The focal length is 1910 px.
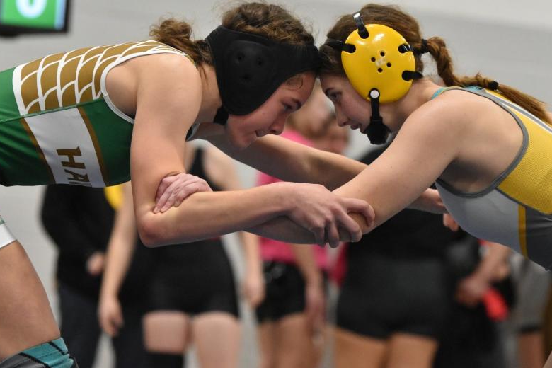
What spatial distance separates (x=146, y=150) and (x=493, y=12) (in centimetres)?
1091

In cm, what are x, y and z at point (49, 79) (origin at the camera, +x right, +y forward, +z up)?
(-56, 473, 26)

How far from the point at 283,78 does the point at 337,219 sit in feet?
3.09

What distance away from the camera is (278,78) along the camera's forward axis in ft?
16.7

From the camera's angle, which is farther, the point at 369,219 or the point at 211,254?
the point at 211,254

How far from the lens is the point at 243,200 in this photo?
13.9 feet

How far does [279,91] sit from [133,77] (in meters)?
0.69

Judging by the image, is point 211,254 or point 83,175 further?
point 211,254

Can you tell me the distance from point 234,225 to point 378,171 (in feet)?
1.23

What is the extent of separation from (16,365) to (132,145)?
58cm

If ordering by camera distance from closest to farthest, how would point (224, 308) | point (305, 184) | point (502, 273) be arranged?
point (305, 184), point (224, 308), point (502, 273)

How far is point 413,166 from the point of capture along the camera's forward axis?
439 cm

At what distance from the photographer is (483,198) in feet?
15.0

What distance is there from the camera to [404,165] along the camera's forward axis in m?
4.39

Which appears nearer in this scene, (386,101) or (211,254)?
(386,101)

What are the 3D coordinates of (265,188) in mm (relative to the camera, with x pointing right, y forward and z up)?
(-23, 4262, -10)

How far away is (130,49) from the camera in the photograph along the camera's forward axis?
472cm

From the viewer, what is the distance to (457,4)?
14821mm

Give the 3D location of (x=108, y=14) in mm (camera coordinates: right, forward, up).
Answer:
(-1145, 13053, 1159)

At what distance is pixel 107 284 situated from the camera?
9.00 m

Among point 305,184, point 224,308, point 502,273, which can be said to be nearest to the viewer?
point 305,184

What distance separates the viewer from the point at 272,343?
10.5 metres

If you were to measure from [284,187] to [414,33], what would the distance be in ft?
3.59
